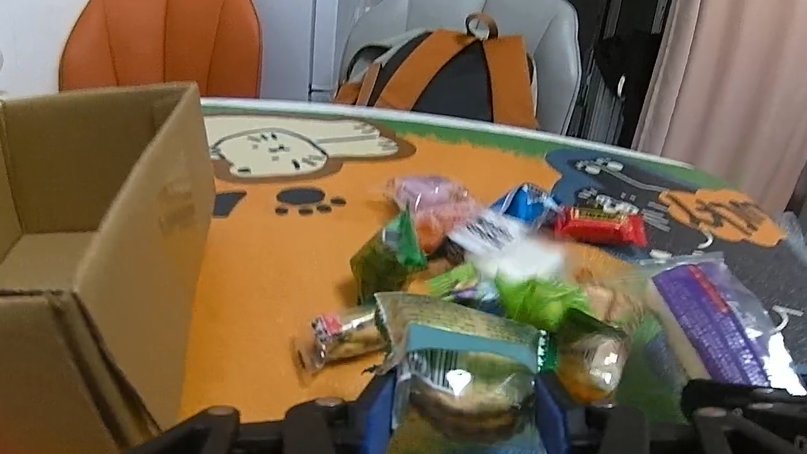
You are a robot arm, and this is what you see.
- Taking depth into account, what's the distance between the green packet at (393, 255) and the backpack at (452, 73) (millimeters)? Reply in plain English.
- The green packet at (393, 255) and the backpack at (452, 73) sit about 647 millimeters from each other.
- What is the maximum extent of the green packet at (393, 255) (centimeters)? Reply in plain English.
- The real-world length of the green packet at (393, 255) comes to approximately 4.2 centimeters.
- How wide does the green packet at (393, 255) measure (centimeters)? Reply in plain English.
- A grasp on the green packet at (393, 255) requires a jaw opening of about 2.9 centimeters.
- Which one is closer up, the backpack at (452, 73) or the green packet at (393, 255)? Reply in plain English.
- Out of the backpack at (452, 73) and the green packet at (393, 255), closest to the camera is the green packet.
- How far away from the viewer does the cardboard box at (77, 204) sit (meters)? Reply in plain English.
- The range from the camera to the cardboard box at (77, 204) is 0.255 meters.
